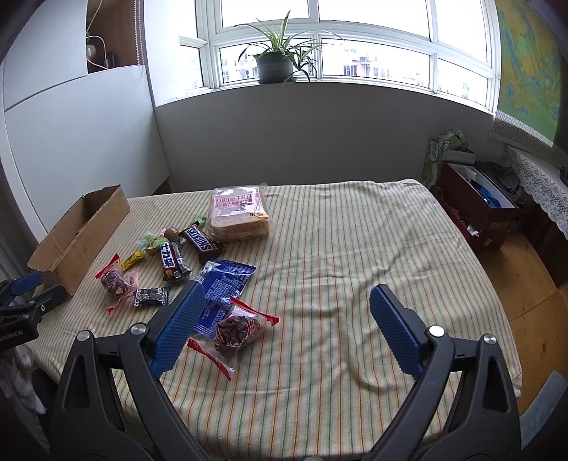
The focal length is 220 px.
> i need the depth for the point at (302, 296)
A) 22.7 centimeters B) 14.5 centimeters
A
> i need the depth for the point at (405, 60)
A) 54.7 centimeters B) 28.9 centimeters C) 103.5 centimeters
C
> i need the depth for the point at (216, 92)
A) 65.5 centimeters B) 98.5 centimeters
A
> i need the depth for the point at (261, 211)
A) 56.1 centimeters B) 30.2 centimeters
B
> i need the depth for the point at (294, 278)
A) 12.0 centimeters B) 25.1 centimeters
B
